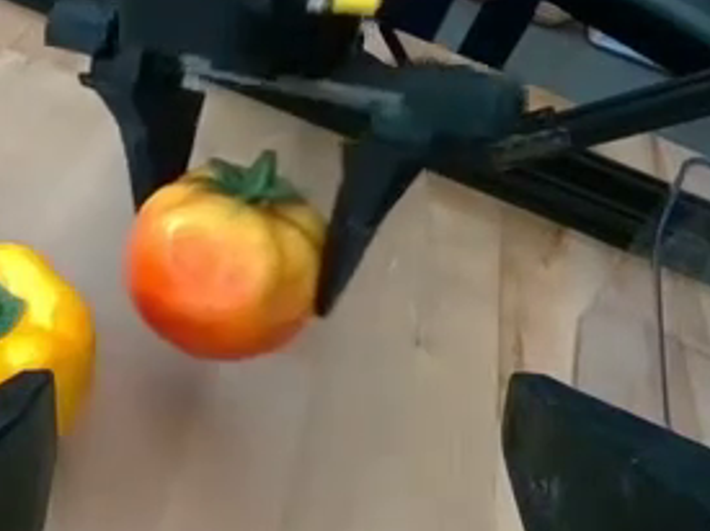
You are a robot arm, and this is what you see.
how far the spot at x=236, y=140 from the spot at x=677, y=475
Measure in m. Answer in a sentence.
A straight line from the spot at x=236, y=140 to the spot at x=677, y=475 would be 0.445 meters long.
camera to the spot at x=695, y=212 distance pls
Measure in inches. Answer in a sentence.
Measured from the camera, the spot at x=695, y=212 is 23.9 inches away.
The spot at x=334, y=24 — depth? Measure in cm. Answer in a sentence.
In camera coordinates, the spot at x=334, y=24 has a depth of 28.1 centimeters.
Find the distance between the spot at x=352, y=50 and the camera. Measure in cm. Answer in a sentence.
The spot at x=352, y=50 lies at roughly 30.2 centimeters from the camera.
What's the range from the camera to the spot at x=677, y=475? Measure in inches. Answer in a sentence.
The distance between the lens and the spot at x=677, y=475 is 3.3 inches.
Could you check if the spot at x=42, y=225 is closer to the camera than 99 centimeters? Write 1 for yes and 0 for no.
1
